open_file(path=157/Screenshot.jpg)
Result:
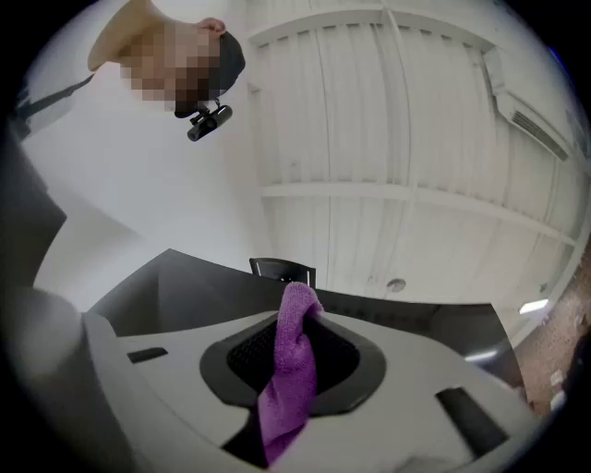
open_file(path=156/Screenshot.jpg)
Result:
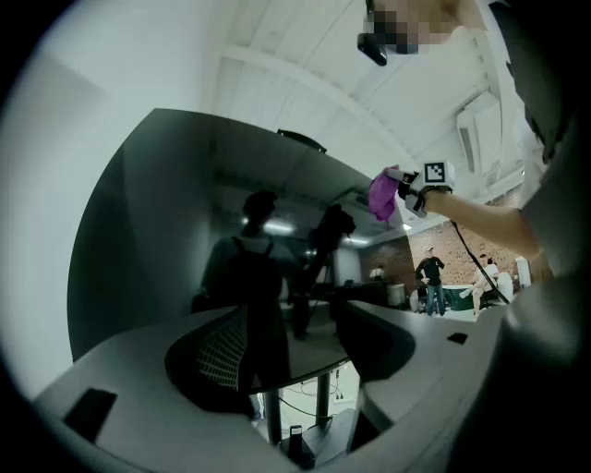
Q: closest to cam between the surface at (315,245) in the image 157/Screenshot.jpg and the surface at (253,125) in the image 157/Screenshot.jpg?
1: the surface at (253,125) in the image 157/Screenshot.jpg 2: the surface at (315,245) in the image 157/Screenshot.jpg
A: 1
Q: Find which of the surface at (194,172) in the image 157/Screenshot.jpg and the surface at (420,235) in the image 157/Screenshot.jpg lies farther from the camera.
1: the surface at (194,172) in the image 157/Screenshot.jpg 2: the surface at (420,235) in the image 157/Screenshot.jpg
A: 2
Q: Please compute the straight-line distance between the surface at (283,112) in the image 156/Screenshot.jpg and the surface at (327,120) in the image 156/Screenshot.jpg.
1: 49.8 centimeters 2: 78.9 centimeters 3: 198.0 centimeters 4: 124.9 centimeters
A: 1
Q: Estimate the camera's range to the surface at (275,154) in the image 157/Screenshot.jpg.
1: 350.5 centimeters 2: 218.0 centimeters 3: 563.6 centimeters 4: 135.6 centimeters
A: 4
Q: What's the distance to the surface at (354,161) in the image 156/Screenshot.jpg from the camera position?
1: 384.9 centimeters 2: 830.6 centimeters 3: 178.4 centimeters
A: 3
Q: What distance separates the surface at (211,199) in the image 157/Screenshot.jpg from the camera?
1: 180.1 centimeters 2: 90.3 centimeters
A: 2
